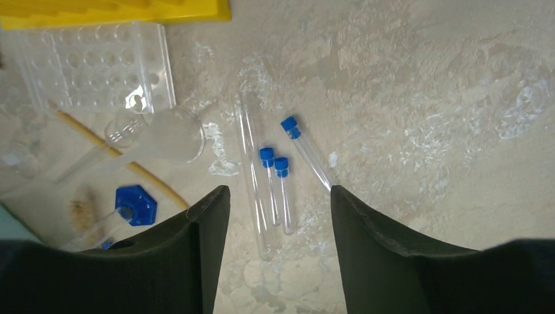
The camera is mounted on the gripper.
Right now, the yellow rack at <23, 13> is 31.3 cm from the gripper tips.
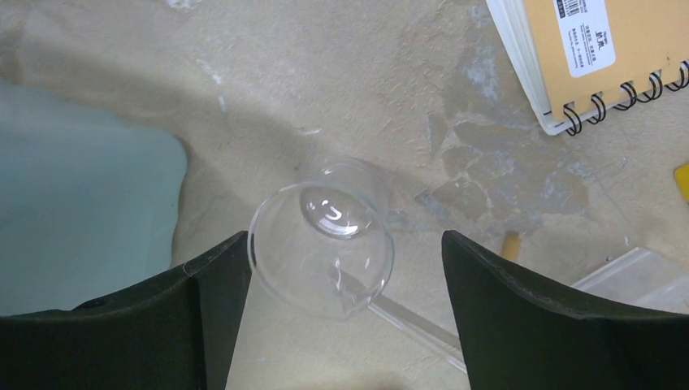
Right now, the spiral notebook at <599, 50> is 13.9 cm from the gripper tips.
